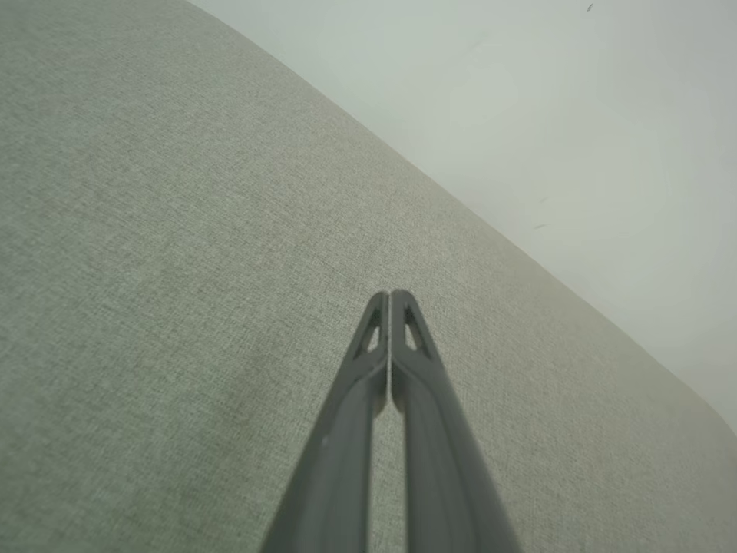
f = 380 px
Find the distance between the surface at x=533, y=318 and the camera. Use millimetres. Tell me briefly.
Roughly 324 mm from the viewpoint.
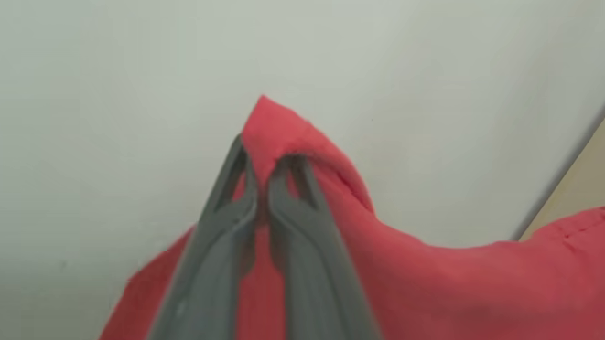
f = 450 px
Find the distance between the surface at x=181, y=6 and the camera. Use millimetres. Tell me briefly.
Roughly 384 mm from the viewpoint.
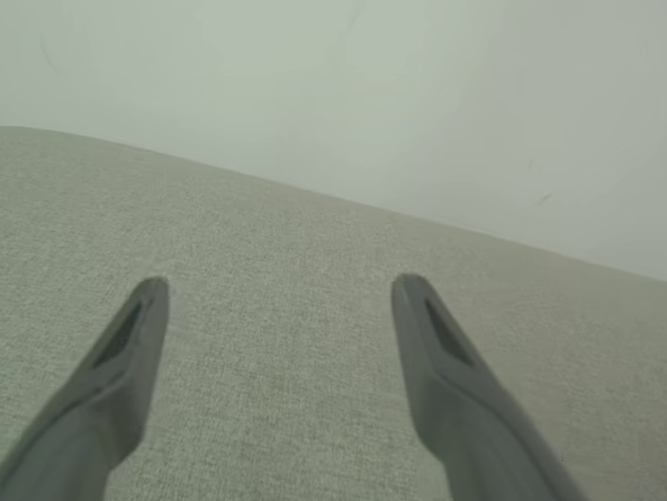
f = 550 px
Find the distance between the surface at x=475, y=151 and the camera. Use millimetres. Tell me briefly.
Roughly 630 mm from the viewpoint.
